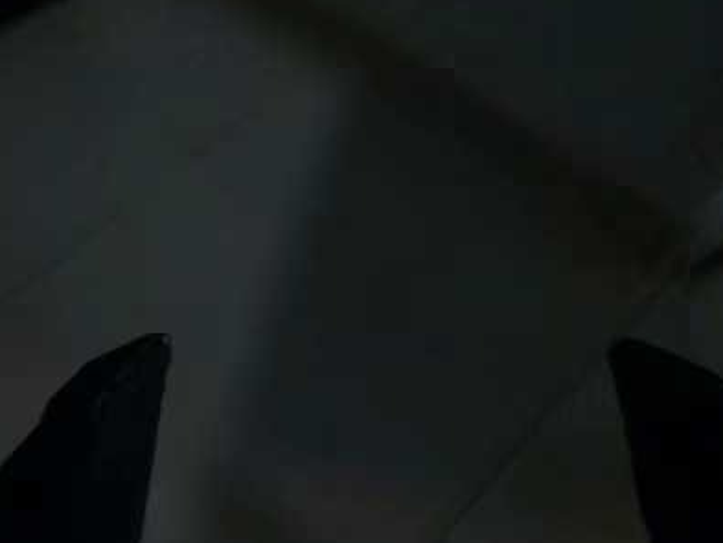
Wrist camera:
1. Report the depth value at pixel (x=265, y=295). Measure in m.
0.863 m
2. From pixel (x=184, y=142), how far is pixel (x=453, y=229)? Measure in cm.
35.3 cm
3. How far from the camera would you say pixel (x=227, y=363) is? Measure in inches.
33.3 in
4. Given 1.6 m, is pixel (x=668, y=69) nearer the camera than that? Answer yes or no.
Yes
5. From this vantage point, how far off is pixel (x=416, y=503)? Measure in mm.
819 mm
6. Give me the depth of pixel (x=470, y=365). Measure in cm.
86.6 cm
